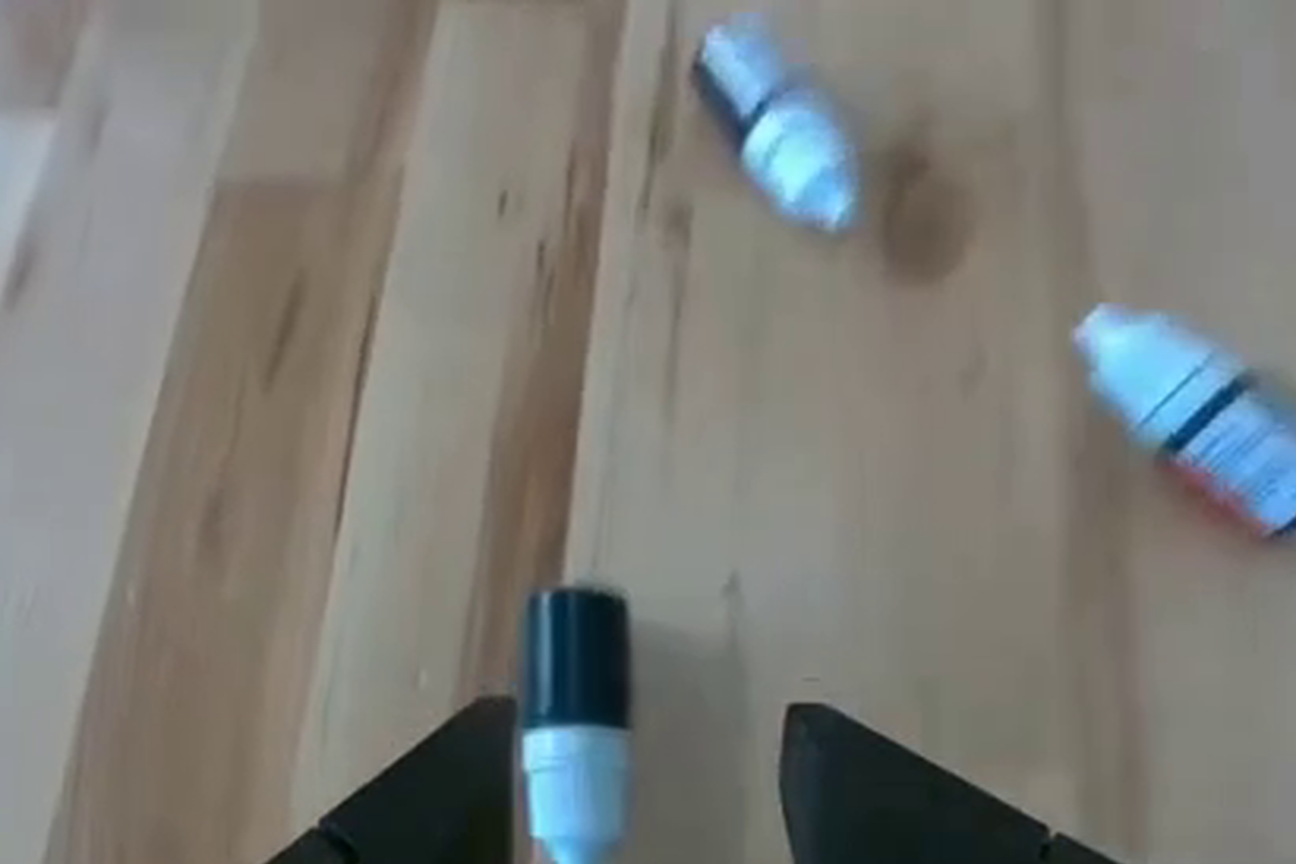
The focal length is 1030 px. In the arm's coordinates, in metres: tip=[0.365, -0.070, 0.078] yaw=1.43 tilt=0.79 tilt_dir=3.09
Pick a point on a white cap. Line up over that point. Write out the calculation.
White cap: at (575, 789)
Going straight down, the gripper lands at: (672, 861)
Gap right in the image ≈ -0.015 m
Gap up in the image ≈ 0.009 m
Image right, in the arm's axes = (cos(yaw), sin(yaw)) = (cos(1.43), sin(1.43)) = (0.140, 0.990)
Image up, in the arm's axes = (-sin(yaw), cos(yaw)) = (-0.990, 0.140)
Move = gap right × image right + gap up × image up = -0.015 × (0.140, 0.990) + 0.009 × (-0.990, 0.140) = (-0.011, -0.014) m
New position = tip + move = (0.365, -0.070) + (-0.011, -0.014) = (0.354, -0.084) m
Distance to move = √((-0.011)² + (-0.014)²) = 0.018 m
Lined up before moving (within 0.02 m)? 0.018 < 0.02, so yes
